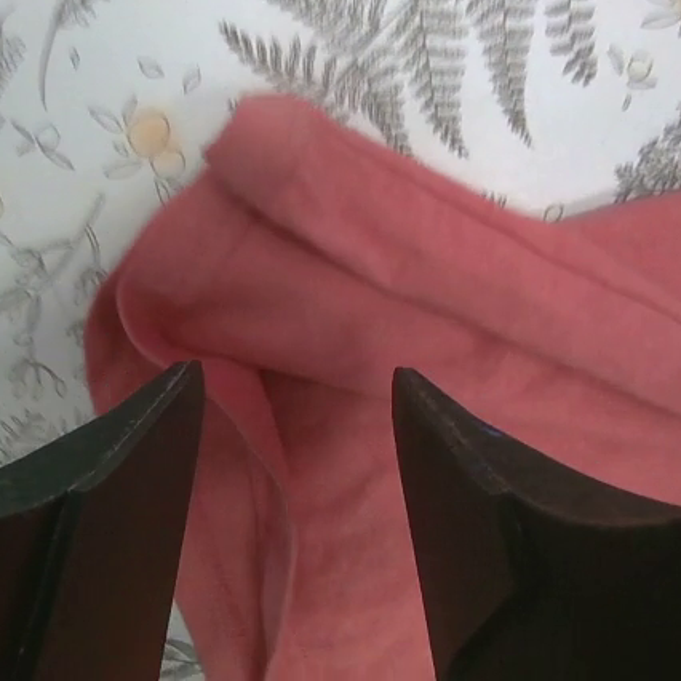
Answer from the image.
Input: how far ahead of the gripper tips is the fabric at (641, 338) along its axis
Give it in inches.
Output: 0.7 inches
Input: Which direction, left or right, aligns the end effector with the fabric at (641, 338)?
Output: right
